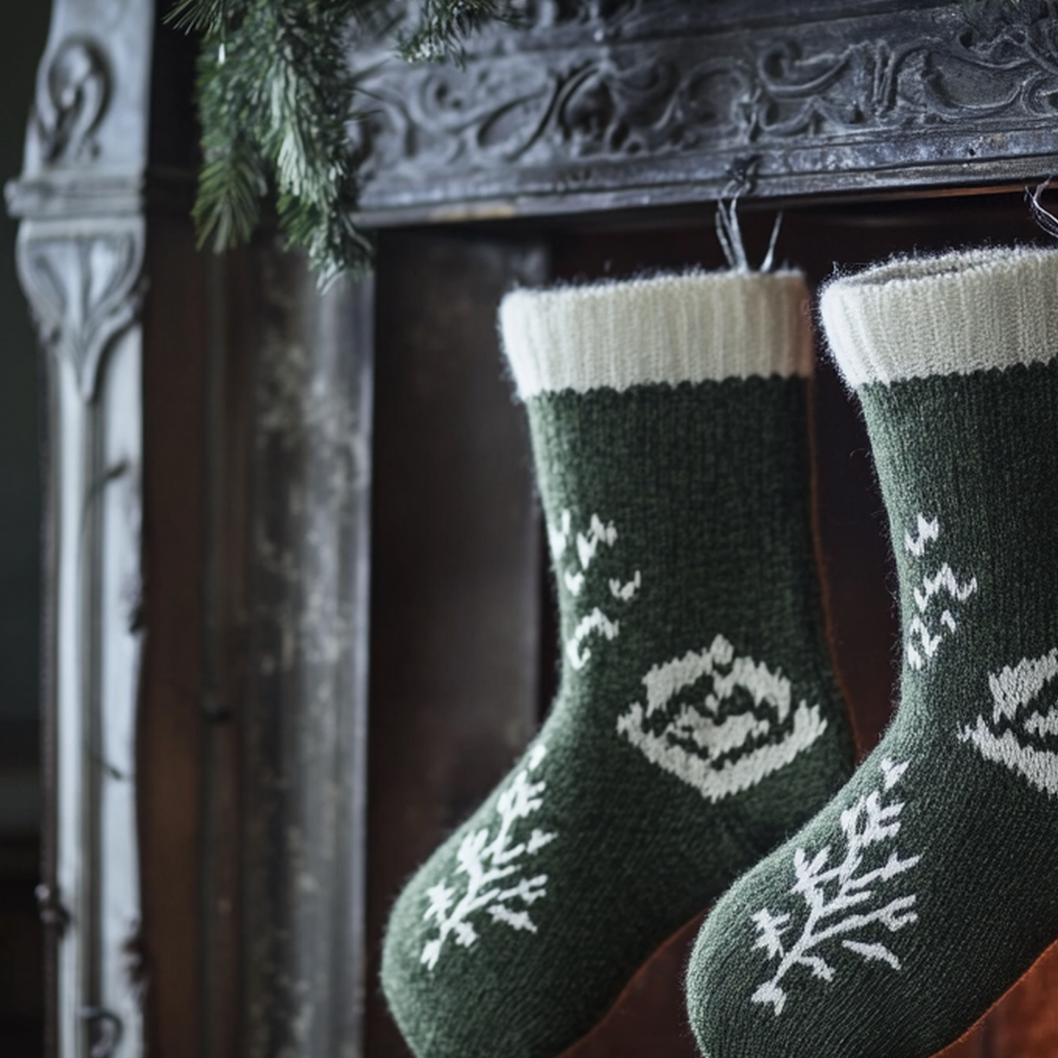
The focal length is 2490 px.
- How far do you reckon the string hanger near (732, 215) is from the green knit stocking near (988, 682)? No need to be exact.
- Around 24 centimetres
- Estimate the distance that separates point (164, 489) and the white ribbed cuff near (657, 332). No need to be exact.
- Around 34 centimetres
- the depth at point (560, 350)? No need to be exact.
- Around 111 centimetres
